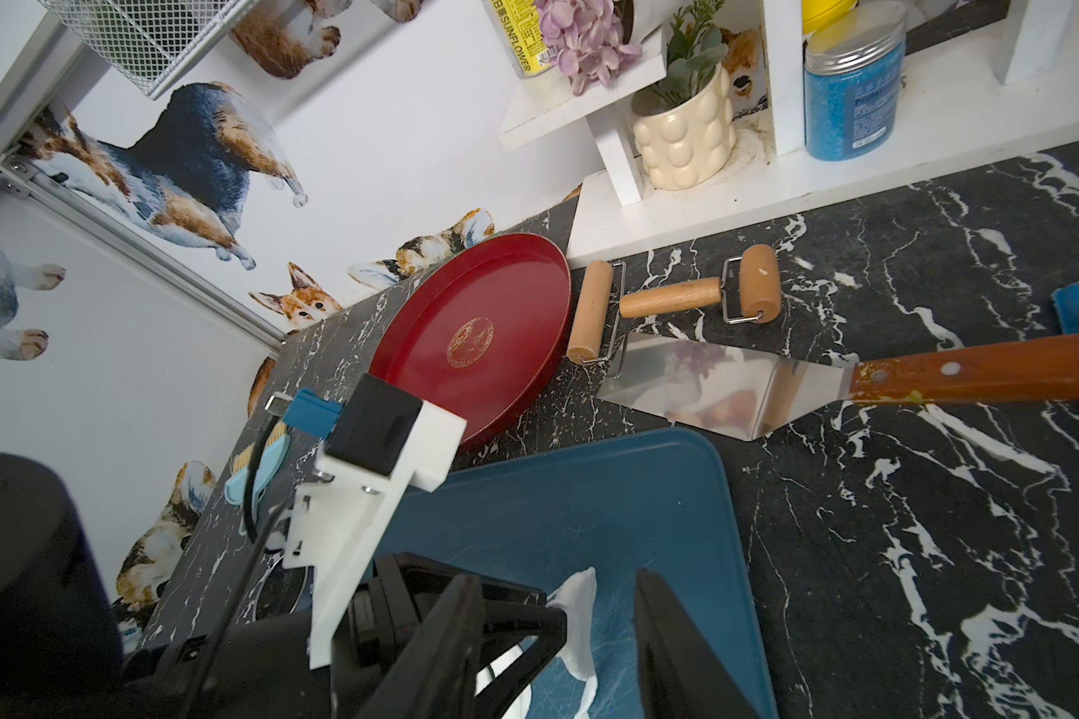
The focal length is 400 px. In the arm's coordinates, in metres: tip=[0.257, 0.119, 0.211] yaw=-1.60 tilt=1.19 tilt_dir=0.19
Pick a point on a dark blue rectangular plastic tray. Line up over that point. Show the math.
Dark blue rectangular plastic tray: at (621, 505)
Spot straight below the gripper: (724, 661)
Error right in the image ≈ -0.053 m
Error up in the image ≈ 0.091 m
Image right, in the arm's axes = (cos(yaw), sin(yaw)) = (cos(-1.60), sin(-1.60)) = (-0.029, -1.000)
Image up, in the arm's axes = (-sin(yaw), cos(yaw)) = (1.000, -0.029)
Move = error right × image right + error up × image up = -0.053 × (-0.029, -1.000) + 0.091 × (1.000, -0.029) = (0.093, 0.050) m
New position = tip + move = (0.257, 0.119) + (0.093, 0.050) = (0.350, 0.169) m
Distance to move = √(0.093² + 0.050²) = 0.106 m
Already lined up (within 0.02 m)? 0.106 ≥ 0.02, so no
